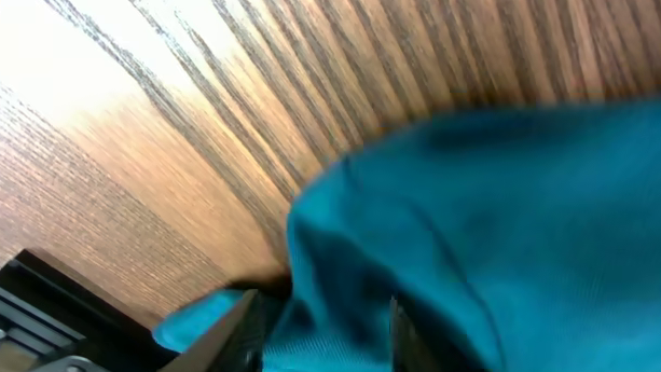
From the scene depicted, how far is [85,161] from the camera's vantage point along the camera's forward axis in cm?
12.9

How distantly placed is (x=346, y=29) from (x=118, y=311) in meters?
0.19

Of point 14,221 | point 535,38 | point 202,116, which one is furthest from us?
point 14,221

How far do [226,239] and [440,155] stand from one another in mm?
92

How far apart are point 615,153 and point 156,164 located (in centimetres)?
14.1

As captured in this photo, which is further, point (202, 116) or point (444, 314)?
point (444, 314)

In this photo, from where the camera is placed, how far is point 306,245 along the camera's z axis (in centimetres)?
12.4

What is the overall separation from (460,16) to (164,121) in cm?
9.3

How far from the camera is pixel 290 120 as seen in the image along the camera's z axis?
0.352ft

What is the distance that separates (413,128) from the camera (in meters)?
0.10

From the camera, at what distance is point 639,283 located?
110 mm

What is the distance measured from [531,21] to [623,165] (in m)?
0.05

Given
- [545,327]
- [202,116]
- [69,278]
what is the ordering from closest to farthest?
[202,116] < [545,327] < [69,278]

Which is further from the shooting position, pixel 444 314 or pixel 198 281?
pixel 198 281

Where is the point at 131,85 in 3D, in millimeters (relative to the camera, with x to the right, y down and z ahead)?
(-62, -31, 108)

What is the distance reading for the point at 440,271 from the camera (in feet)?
0.41

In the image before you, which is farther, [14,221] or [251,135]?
[14,221]

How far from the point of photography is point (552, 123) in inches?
3.61

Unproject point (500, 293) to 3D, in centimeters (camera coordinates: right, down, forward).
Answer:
(6.2, 3.9, 12.7)

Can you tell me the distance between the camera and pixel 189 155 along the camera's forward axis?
0.12 metres

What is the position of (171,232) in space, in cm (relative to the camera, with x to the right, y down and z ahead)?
(-6.6, 1.9, 14.6)

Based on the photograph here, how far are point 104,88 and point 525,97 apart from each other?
0.412ft

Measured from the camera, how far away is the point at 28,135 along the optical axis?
125 millimetres
